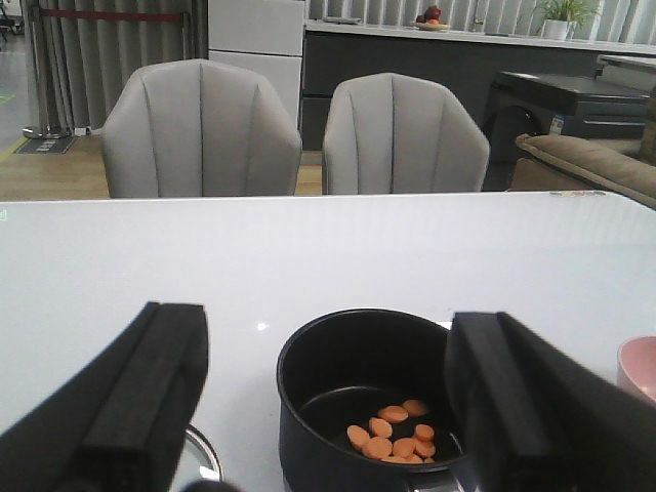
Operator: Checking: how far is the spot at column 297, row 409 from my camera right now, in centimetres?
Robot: Roughly 45 centimetres
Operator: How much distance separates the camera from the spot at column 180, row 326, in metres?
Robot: Roughly 0.10 metres
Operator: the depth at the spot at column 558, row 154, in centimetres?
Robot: Roughly 174 centimetres
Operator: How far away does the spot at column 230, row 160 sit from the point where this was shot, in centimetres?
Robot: Roughly 133 centimetres
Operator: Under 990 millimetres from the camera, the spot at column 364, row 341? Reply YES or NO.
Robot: YES
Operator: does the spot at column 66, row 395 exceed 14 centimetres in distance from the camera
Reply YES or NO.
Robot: NO
